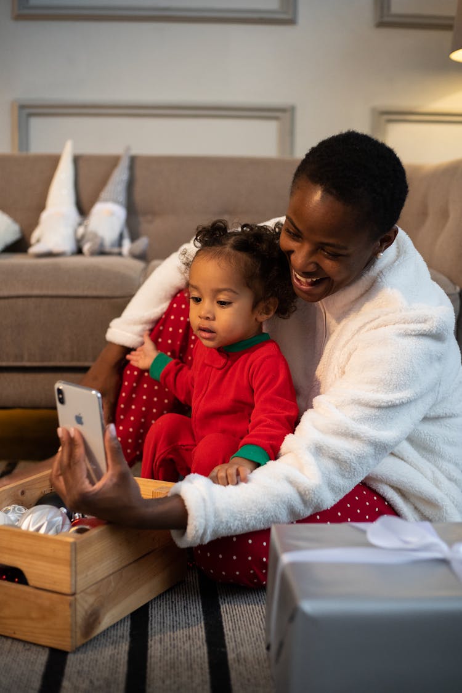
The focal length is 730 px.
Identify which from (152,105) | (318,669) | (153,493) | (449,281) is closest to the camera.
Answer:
(318,669)

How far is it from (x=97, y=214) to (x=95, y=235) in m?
0.08

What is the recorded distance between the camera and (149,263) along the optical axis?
2.10 m

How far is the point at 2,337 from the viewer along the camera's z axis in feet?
5.49

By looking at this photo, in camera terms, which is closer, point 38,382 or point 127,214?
point 38,382

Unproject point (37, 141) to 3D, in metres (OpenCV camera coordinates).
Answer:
(-0.81, -0.85, 3.06)

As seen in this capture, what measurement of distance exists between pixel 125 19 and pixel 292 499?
101 inches

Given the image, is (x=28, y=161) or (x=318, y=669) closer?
(x=318, y=669)

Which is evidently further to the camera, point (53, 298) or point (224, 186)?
point (224, 186)

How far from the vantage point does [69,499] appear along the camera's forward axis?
0.89 metres

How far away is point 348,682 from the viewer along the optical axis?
68cm

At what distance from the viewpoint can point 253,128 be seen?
3.09 meters

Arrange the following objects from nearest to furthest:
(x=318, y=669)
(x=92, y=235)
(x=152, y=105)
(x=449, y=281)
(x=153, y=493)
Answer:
(x=318, y=669) < (x=153, y=493) < (x=449, y=281) < (x=92, y=235) < (x=152, y=105)

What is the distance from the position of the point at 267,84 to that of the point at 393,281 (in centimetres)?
218

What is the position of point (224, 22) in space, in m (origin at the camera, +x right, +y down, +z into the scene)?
(-0.03, -1.32, 2.98)

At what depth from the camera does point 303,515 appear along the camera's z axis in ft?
3.22

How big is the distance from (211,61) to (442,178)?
1.45 metres

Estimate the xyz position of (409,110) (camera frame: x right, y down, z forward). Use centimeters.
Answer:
(76, -100, 310)

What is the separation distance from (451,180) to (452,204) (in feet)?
0.31

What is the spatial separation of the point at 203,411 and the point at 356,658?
58 centimetres

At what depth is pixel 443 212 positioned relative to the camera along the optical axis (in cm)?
188

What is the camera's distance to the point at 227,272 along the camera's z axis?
3.81 feet

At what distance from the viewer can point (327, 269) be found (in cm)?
104
